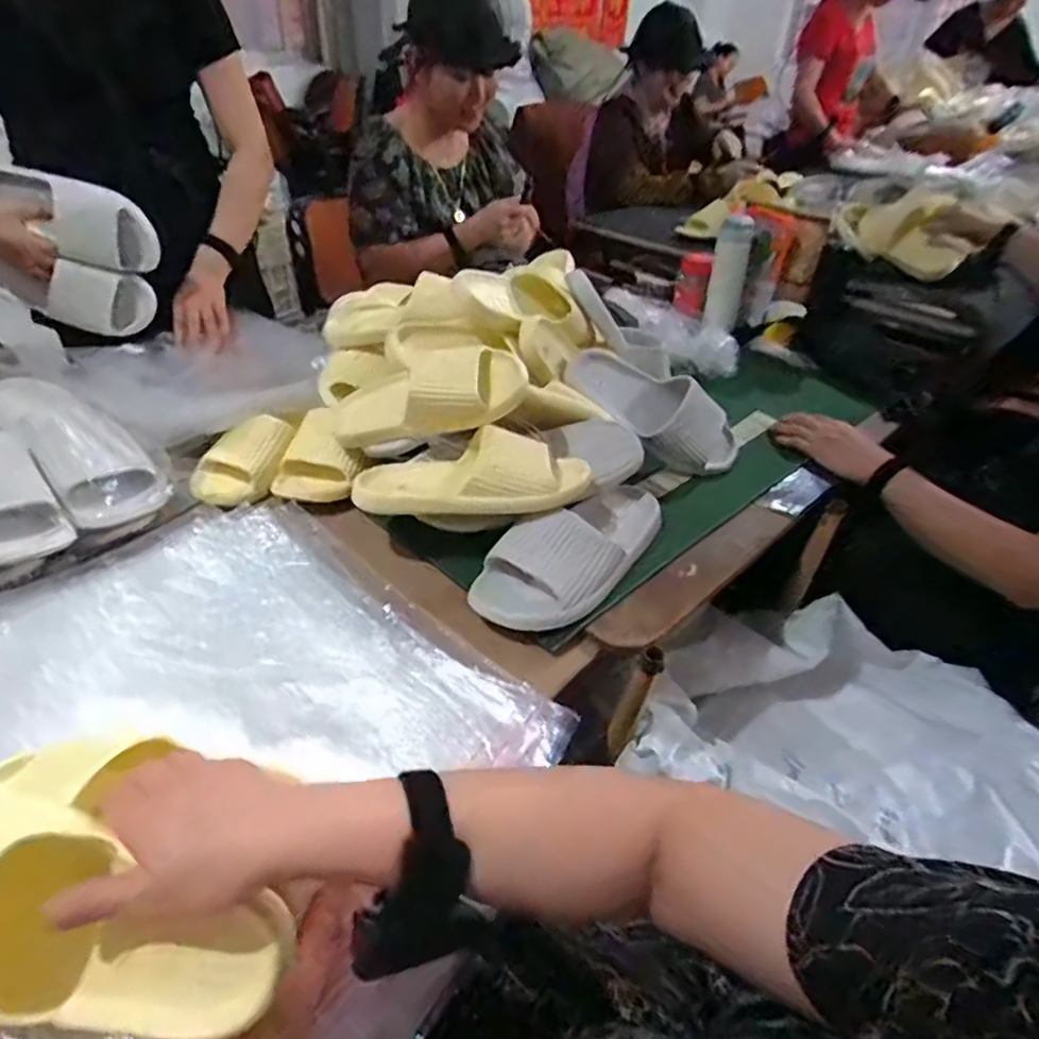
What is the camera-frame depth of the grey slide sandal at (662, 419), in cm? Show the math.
Edges: (586, 350), (728, 470)
Physical size across the view ≈ 25.3 cm
Size in pixels = sqrt((728 - 586)^2 + (470 - 350)^2) = 186 px
Focal length ≈ 660 px
Depth = focal length * physical size / size in pixels = 660 * 25.3 / 186 = 89.8 cm
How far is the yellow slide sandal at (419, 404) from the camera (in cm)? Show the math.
Edges: (332, 416), (528, 374)
Physical size across the view ≈ 23.2 cm
Size in pixels = sqrt((528 - 332)^2 + (416 - 374)^2) = 200 px
Depth = focal length * physical size / size in pixels = 660 * 23.2 / 200 = 76.6 cm
